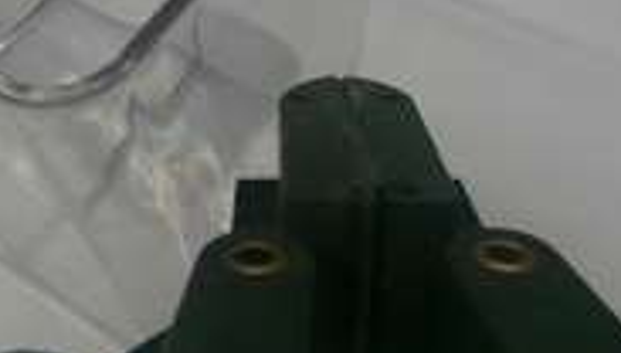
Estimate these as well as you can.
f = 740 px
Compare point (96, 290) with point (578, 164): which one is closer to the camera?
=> point (96, 290)
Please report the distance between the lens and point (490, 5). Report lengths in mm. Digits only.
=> 175
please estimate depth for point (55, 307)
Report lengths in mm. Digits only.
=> 135
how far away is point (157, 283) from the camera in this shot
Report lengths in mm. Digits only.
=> 132
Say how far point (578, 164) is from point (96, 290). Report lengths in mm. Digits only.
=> 98
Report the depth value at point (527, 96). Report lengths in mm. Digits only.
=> 162
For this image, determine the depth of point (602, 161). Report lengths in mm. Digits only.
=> 154
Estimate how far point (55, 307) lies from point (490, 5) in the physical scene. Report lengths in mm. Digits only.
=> 117
